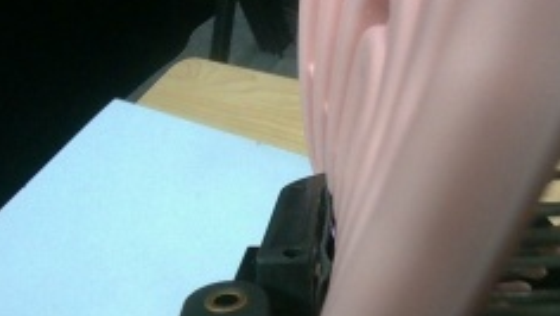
**Question:** how far away is the spot at pixel column 150, row 110 from the camera in this shot
Report lengths in m.
**Answer:** 0.531 metres

**Question:** If you measured from the camera, would the spot at pixel column 124, row 43 or the spot at pixel column 255, row 314 be closer?
**Answer:** the spot at pixel column 255, row 314

**Question:** depth of the spot at pixel column 153, row 24
Report lengths in m.
**Answer:** 1.321 metres

**Question:** Which is farther away in this picture, the spot at pixel column 119, row 20 or the spot at pixel column 228, row 100?
**Answer:** the spot at pixel column 119, row 20

